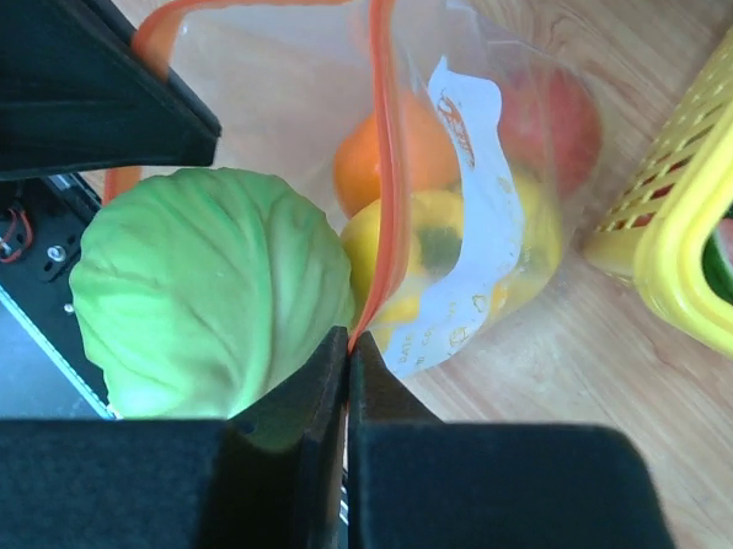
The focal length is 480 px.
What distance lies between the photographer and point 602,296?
36.4cm

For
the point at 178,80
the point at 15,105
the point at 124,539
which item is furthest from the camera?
the point at 178,80

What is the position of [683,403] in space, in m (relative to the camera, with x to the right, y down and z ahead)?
(0.241, 0.098, 0.357)

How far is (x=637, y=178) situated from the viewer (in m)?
0.32

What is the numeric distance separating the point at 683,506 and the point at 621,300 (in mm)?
166

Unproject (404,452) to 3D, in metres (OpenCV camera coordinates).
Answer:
(0.003, 0.012, 0.032)

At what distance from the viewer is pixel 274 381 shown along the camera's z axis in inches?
6.01

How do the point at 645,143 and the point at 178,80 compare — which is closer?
the point at 178,80

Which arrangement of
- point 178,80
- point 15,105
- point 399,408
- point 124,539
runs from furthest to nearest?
point 178,80 → point 15,105 → point 399,408 → point 124,539

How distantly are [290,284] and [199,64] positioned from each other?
340mm

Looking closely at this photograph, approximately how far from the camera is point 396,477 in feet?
0.10

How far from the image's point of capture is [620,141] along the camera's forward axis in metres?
0.36

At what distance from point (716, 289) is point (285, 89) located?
1.120 ft

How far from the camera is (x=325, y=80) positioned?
0.40 meters

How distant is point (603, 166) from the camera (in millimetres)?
360

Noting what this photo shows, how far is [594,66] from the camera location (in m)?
0.36

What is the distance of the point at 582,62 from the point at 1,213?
50.7cm

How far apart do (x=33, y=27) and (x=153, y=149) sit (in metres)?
0.05

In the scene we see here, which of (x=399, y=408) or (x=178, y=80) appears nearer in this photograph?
(x=399, y=408)

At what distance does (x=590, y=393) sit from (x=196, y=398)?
324mm

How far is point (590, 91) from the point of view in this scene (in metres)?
0.36

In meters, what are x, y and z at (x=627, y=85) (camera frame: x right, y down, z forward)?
(0.197, -0.143, 0.356)

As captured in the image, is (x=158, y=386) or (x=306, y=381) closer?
(x=306, y=381)
